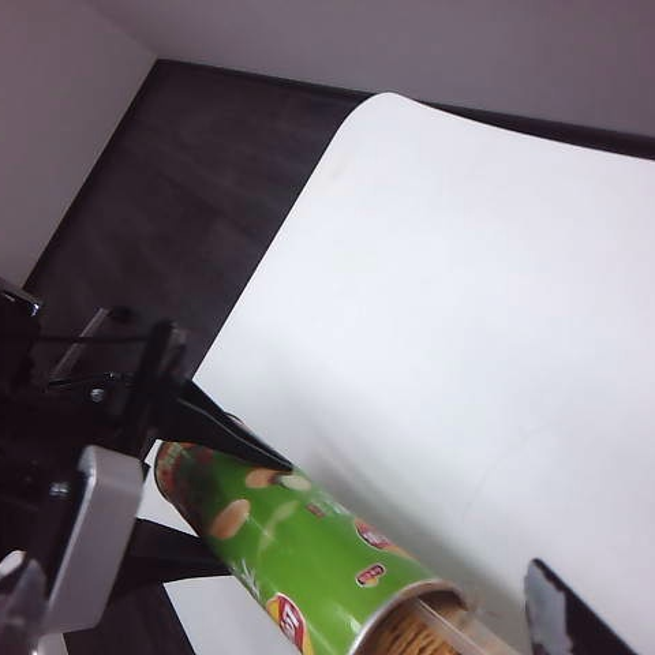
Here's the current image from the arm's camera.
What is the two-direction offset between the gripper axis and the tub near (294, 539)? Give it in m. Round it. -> The gripper should go 0.01 m to the left and 0.14 m down.
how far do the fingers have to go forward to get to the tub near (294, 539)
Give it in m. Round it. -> I'd say 0.12 m.
